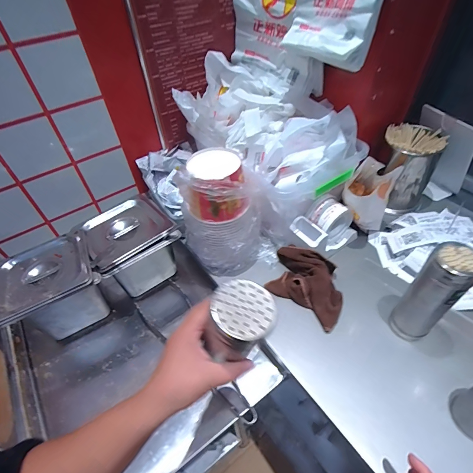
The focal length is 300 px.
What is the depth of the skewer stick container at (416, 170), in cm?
71.9
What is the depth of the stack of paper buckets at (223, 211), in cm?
60.2
